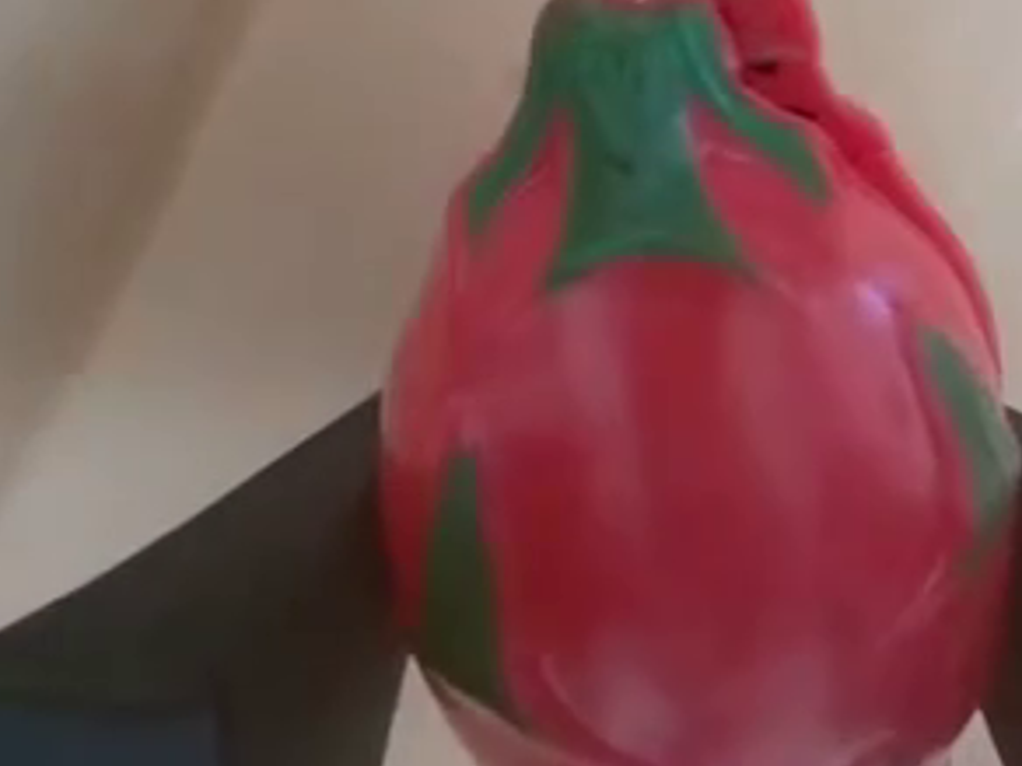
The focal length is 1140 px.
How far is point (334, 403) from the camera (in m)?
0.123
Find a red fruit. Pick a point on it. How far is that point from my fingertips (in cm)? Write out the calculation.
Where the fingertips would meet: pixel (689, 421), depth ≈ 10.9 cm
Red fruit: pixel (701, 449), depth ≈ 7.1 cm
Forward = object depth − fingertip depth = 7.1 − 10.9 = -3.8 cm
Right of the fingertips ≈ -0.3 cm
Down from the fingertips ≈ -0.5 cm
Distance = √(forward² + right² + down²) = √((-3.8)² + (-0.3)² + (-0.5)²) = 3.8 cm
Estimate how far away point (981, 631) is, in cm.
8.1
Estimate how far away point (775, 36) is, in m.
0.083
